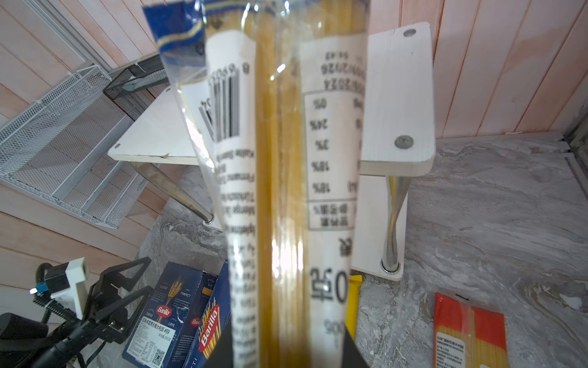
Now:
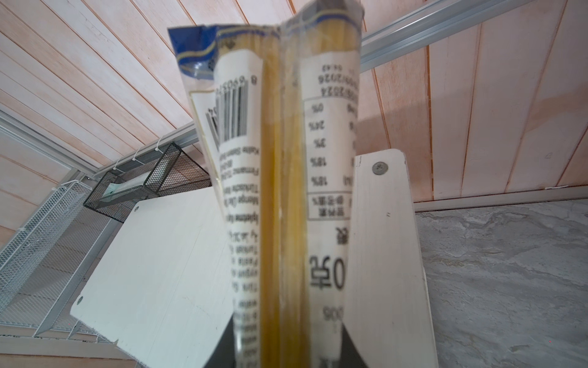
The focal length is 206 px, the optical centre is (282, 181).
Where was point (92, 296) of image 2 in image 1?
[133, 140]
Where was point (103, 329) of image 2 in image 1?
[155, 149]
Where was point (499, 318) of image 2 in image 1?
[455, 211]
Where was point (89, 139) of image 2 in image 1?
[113, 29]
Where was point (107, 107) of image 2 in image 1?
out of view
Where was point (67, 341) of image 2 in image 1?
[71, 223]
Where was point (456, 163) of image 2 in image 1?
[446, 96]
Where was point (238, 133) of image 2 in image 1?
moved
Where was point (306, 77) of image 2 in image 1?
moved
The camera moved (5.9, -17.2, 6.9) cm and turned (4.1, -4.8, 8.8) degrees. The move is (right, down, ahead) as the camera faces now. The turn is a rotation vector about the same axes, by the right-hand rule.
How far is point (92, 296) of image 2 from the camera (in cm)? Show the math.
In image 1: (133, 140)
Lens distortion: small, but non-square pixels can throw off triangulation
Depth by eye ~ 32.6 cm
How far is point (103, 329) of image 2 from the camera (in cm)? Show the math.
In image 1: (155, 149)
Lens distortion: small, but non-square pixels can throw off triangulation
Depth by eye ~ 26.3 cm
